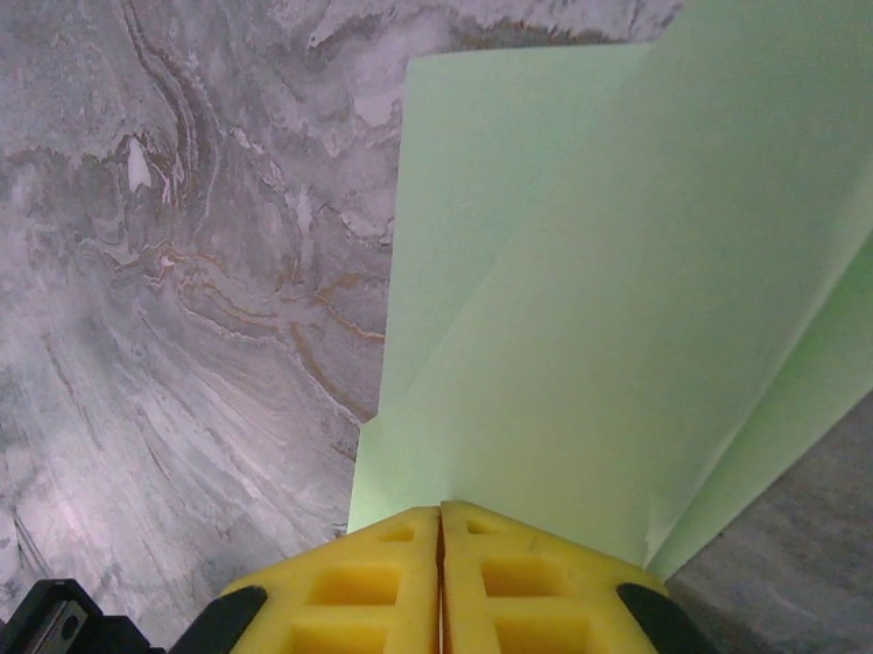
| jaw alignment to the pale green paper located at [637, 314] | 2.3 cm right; 4.5 cm up |
